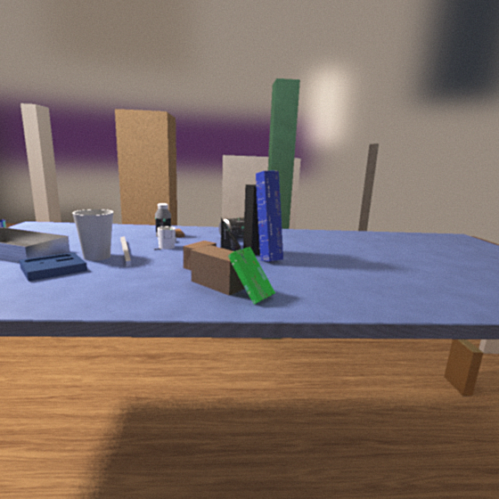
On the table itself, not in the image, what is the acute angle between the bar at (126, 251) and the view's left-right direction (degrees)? 67
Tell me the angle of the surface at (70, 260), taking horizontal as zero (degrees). 3
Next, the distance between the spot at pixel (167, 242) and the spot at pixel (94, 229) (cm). 19.8
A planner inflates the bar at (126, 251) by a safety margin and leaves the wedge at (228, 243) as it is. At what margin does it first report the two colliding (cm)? 23.4
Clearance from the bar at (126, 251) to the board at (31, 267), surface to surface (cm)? 8.1
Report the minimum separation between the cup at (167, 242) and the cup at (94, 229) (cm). 12.5
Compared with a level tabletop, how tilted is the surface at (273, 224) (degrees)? 77
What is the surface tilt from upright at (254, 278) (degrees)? 40
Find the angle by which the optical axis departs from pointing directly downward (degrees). 75
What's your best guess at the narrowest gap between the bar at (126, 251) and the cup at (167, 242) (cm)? 8.4
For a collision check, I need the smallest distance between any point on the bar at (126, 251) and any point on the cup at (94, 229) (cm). 3.0
